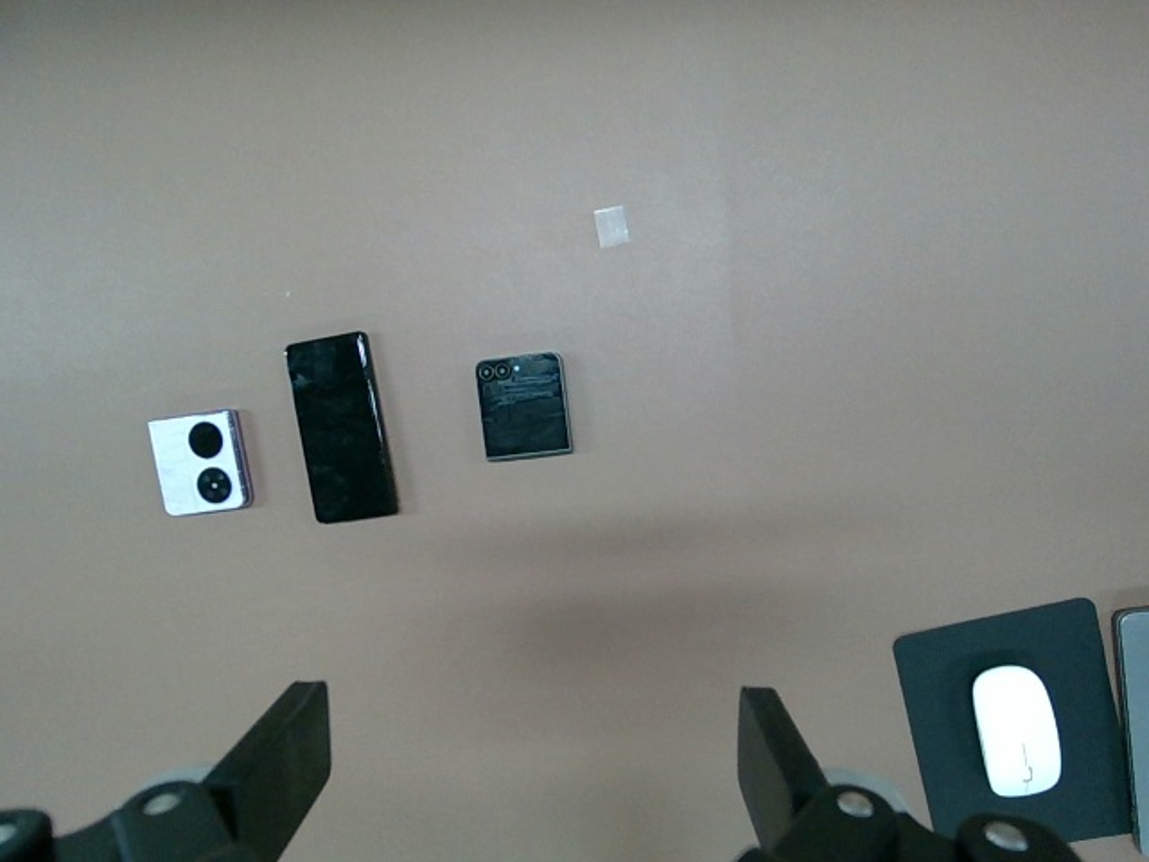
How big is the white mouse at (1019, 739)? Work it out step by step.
Real size ≈ 10.4 cm
Endpoints: (1005, 667), (1030, 793)
Apparent size = sqrt((1030 - 1005)^2 + (793 - 667)^2) = 128 px
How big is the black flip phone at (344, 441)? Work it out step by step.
Real size ≈ 15.3 cm
Endpoints: (325, 339), (358, 517)
Apparent size = sqrt((358 - 325)^2 + (517 - 339)^2) = 181 px
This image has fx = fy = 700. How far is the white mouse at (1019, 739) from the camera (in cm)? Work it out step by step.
Distance = focal length * real size / apparent size = 700 * 10.4 / 128 = 56.9 cm
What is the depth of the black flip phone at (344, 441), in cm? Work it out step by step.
Distance = focal length * real size / apparent size = 700 * 15.3 / 181 = 59.2 cm
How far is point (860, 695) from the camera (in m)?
0.584
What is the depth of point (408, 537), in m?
0.604
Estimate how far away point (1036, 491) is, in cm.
55.1
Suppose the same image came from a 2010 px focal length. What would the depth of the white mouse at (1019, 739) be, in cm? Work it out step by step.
Distance = focal length * real size / apparent size = 2010 * 10.4 / 128 = 163.3 cm
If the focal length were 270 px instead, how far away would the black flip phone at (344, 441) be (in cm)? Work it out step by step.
Distance = focal length * real size / apparent size = 270 * 15.3 / 181 = 22.8 cm
